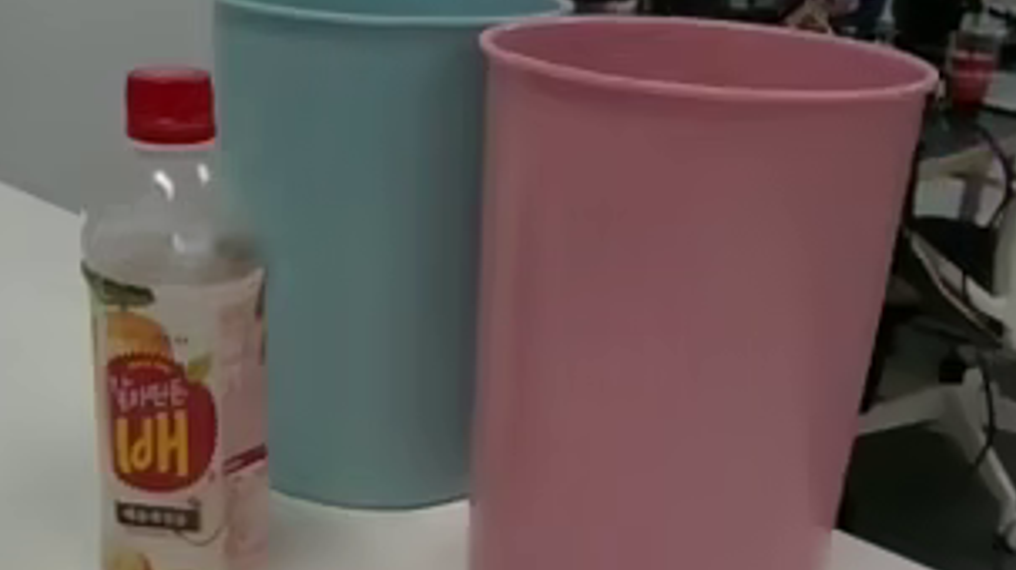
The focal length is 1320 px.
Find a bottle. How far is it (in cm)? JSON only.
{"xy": [179, 303], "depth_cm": 46.3}
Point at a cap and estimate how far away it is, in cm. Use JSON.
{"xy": [152, 102], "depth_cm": 45.4}
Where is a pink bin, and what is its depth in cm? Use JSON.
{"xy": [682, 290], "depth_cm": 44.0}
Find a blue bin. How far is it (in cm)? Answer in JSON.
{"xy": [357, 139], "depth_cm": 53.7}
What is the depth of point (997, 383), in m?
2.98
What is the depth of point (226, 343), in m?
0.48
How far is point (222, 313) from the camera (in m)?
0.47
